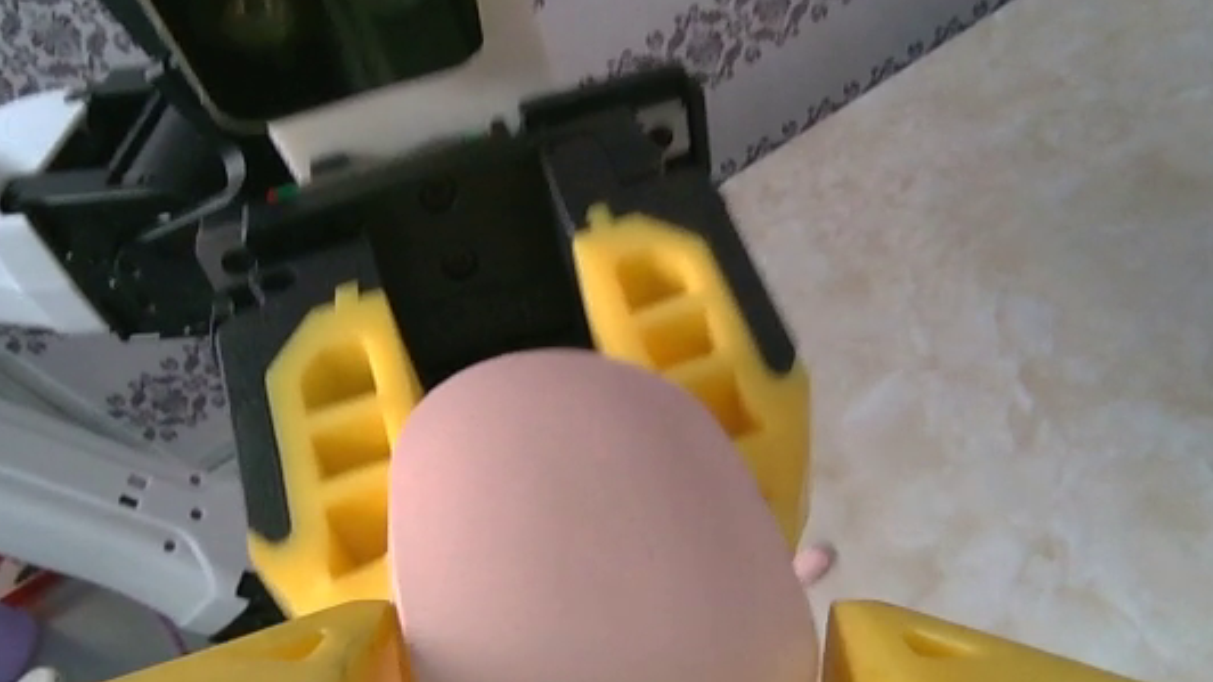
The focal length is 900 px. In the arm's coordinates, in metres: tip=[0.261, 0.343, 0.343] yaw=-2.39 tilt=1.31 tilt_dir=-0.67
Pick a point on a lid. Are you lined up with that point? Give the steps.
Lid: pixel (591, 573)
Spot straight below the gripper: (617, 645)
Offset right in the picture ≈ 0.004 m
Offset up in the picture ≈ 0.001 m
Picture right, in the arm's axes = (cos(yaw), sin(yaw)) = (cos(-2.39), sin(-2.39)) = (-0.731, -0.683)
Picture up, in the arm's axes = (-sin(yaw), cos(yaw)) = (0.683, -0.731)
Move = offset right · picture right + offset up · picture up = 0.004 · (-0.731, -0.683) + 0.001 · (0.683, -0.731) = (-0.002, -0.003) m
Goal = tip + move = (0.261, 0.343) + (-0.002, -0.003) = (0.259, 0.340) m
Distance to move = √((-0.002)² + (-0.003)²) = 0.004 m
Lined up (within 0.02 m)? 0.004 < 0.02, so yes
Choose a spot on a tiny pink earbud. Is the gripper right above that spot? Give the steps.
Tiny pink earbud: pixel (815, 557)
Spot straight below the gripper: (617, 645)
Offset right in the picture ≈ -0.060 m (as if seen from straight overhead; perspective puts the point's pixel right of the landing spot)
Offset up in the picture ≈ 0.197 m
Picture right, in the arm's axes = (cos(yaw), sin(yaw)) = (cos(-2.39), sin(-2.39)) = (-0.731, -0.683)
Picture up, in the arm's axes = (-sin(yaw), cos(yaw)) = (0.683, -0.731)
Move = offset right · picture right + offset up · picture up = -0.060 · (-0.731, -0.683) + 0.197 · (0.683, -0.731) = (0.178, -0.103) m
Goal = tip + move = (0.261, 0.343) + (0.178, -0.103) = (0.439, 0.240) m
Distance to move = √(0.178² + (-0.103)²) = 0.206 m
Lined up (within 0.02 m)? 0.206 ≥ 0.02, so no
